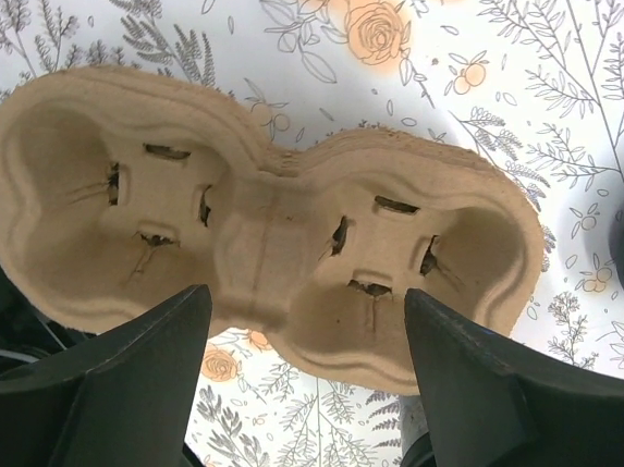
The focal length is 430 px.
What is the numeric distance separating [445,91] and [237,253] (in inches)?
5.17

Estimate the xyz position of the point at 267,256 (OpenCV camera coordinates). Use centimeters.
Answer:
(-1.7, 0.9, 16.5)

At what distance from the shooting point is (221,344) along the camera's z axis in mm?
278

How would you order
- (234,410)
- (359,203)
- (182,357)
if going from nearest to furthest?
(182,357) → (359,203) → (234,410)

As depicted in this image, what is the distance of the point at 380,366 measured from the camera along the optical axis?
0.613 ft

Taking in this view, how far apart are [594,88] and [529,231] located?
10.5 centimetres

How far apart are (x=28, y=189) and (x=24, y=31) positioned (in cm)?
10.0

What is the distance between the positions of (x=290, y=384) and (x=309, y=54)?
0.678ft

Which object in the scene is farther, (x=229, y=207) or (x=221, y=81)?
(x=221, y=81)

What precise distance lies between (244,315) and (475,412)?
11.3 cm

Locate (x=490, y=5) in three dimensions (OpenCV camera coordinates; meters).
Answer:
(0.082, -0.104, 0.197)

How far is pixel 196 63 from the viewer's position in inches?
8.32

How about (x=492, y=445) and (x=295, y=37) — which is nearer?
(x=492, y=445)

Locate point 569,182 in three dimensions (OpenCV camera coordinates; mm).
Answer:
(137, -27, 228)

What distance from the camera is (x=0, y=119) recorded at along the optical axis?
14.9 centimetres

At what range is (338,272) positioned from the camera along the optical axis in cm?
21.3

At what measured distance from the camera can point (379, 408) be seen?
0.294 metres

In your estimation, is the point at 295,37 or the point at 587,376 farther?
the point at 295,37

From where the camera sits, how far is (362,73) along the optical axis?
21.1 centimetres

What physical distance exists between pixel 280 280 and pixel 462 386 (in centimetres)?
9.1

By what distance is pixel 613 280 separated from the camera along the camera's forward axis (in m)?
0.250

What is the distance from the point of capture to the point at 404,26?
20.2 centimetres

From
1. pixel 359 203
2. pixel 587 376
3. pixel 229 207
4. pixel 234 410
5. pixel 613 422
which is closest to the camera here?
pixel 613 422
